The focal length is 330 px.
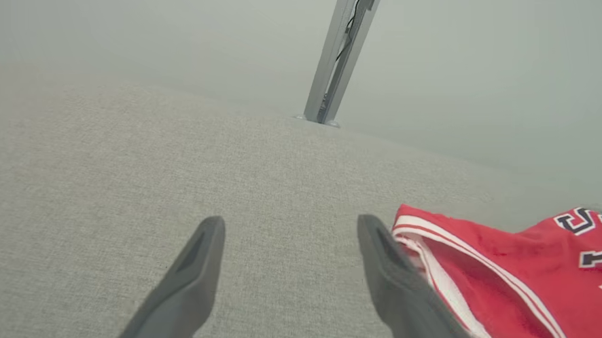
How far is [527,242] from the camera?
9.60 inches

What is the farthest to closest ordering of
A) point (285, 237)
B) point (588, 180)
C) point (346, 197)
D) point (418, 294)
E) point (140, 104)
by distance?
point (588, 180)
point (140, 104)
point (346, 197)
point (285, 237)
point (418, 294)

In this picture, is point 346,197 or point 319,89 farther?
point 319,89

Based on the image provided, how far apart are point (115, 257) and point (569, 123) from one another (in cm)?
87.8

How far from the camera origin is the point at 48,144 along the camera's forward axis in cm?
26.4

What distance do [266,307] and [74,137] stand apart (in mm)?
219

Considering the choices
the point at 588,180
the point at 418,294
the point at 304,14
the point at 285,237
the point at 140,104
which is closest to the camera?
the point at 418,294

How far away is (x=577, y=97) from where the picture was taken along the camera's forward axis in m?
0.684

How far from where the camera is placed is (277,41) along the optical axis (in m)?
0.616

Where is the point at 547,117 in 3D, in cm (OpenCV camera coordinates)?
(52.2, -10.9, 71.3)

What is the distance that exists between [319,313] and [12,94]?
0.350 meters

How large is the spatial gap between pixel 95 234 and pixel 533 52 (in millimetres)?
754

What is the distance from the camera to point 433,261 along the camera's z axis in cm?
22.5

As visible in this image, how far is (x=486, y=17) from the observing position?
59.8cm

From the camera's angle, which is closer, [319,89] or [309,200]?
[309,200]

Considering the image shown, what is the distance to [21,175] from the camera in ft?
0.756

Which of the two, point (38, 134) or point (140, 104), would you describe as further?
point (140, 104)

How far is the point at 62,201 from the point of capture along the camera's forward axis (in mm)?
220

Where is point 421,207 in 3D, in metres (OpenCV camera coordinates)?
(0.113, 0.036, 0.317)

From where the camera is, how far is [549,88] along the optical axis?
0.674 meters

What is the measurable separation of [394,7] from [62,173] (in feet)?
1.848

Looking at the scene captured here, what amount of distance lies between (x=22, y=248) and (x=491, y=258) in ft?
0.970

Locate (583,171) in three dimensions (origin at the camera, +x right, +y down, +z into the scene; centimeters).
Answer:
(67.3, 0.6, 79.5)
